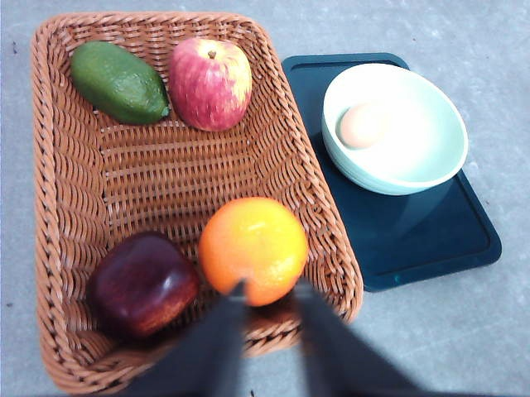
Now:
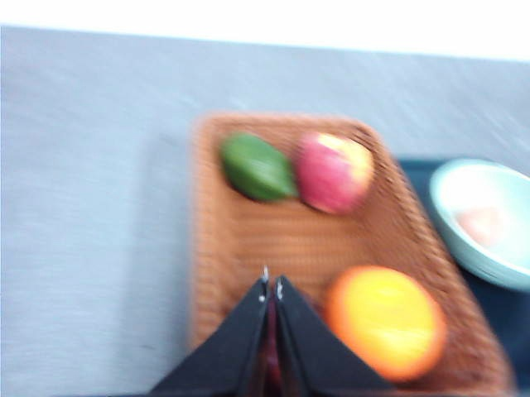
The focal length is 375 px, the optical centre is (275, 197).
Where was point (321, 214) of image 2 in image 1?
[203, 133]
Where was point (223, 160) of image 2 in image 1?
[70, 75]
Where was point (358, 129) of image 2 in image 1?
[240, 24]
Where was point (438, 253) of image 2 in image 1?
[315, 174]
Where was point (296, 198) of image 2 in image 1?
[172, 115]
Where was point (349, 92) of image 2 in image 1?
out of view
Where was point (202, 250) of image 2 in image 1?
[42, 203]
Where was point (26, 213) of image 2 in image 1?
out of view
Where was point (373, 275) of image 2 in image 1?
[245, 209]
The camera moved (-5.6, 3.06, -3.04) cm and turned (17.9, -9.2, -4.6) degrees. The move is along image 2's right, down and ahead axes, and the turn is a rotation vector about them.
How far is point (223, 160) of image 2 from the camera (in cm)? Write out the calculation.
Same point in image 1: (70, 75)
Lens distortion: small
Corrected for the turn = (70, 75) rotated by (-17.9, 9.2, 4.6) degrees = (156, 188)
Parallax in x = 156 - 223 = -67 px
Pixels from centre = 156 - 275 = -119 px
Depth = (focal length * move right - pixels from centre * move ahead) / parallax = (375 * (-5.6) - (-119) * (-3.04)) / (-67) = (-2100 - 361.76) / (-67) = -2461.76 / (-67) = 36.7 cm
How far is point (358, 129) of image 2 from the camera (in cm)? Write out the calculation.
Same point in image 1: (240, 24)
Lens distortion: small
Corrected for the turn = (240, 24) rotated by (-17.9, 9.2, 4.6) degrees = (310, 152)
Parallax in x = 310 - 358 = -48 px
Pixels from centre = 310 - 275 = 35 px
Depth = (focal length * move right - pixels from centre * move ahead) / parallax = (375 * (-5.6) - 35 * (-3.04)) / (-48) = (-2100 - (-106.4)) / (-48) = -1993.6 / (-48) = 41.5 cm
